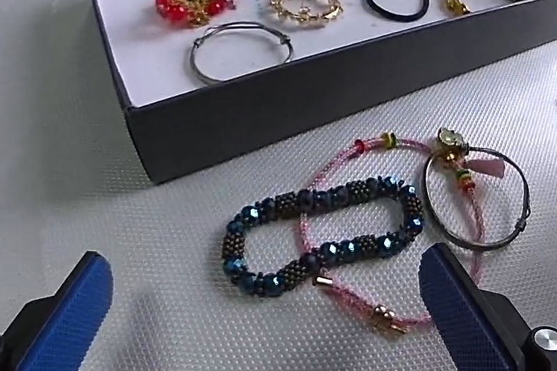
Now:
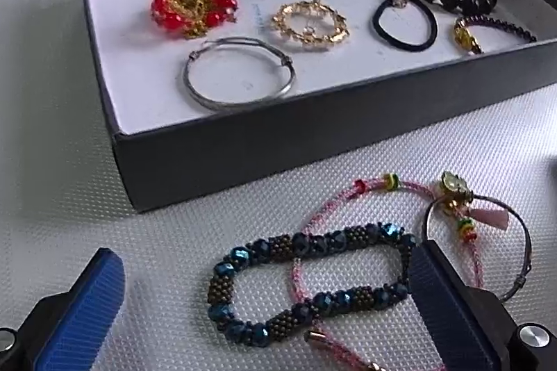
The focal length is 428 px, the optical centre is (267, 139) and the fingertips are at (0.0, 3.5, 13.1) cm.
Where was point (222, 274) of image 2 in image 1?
[234, 231]
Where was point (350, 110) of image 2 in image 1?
[347, 77]
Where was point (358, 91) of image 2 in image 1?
[350, 55]
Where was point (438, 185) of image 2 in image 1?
[435, 140]
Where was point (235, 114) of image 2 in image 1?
[236, 82]
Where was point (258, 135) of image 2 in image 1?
[262, 104]
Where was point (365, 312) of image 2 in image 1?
[370, 260]
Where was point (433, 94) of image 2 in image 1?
[426, 57]
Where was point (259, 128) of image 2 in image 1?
[262, 98]
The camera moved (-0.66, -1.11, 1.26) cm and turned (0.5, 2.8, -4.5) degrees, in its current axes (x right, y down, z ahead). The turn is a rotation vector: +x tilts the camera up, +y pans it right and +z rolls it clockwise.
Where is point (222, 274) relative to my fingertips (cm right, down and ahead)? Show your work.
Same point in image 1: (234, 231)
Lens distortion: too large to triangulate
Estimated depth ≈ 12.9 cm
Right of the camera = (x − centre x) × depth ÷ focal length = (222 − 267) × 12.9 ÷ 428 = -1.4 cm
Down from the camera = (y − centre y) × depth ÷ focal length = (274 − 139) × 12.9 ÷ 428 = 4.1 cm
From the fingertips = (right, down, depth) − fingertips = (-1.4, 4.1, 12.9) − (0.0, 3.5, 13.1) = (-1.4, 0.6, -0.2) cm
Between the fingers? yes
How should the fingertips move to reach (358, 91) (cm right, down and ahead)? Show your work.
Same point in image 1: (350, 55)
Lens distortion: small
Without the rotation = (350, 55) rotated by (-0.5, -2.8, 4.5) degrees = (334, 65)
Parallax in y = 65 − 91 = -26 px
Pixels from centre = 65 − 139 = -74 px
Depth = (focal length × move down − pixels from centre × move ahead) ÷ parallax = (428 × (-1.11) − (-74) × 1.26) ÷ (-26) = (-475.08 − (-93.24)) ÷ (-26) = -381.84 ÷ (-26) = 14.7 cm
Right of the camera = (x − centre x) × depth ÷ focal length = (358 − 267) × 14.7 ÷ 428 = 3.1 cm
Down from the camera = (y − centre y) × depth ÷ focal length = (91 − 139) × 14.7 ÷ 428 = -1.6 cm
From the fingertips = (right, down, depth) − fingertips = (3.1, -1.6, 14.7) − (0.0, 3.5, 13.1) = (3.1, -5.1, 1.6) cm
Between the fingers? no
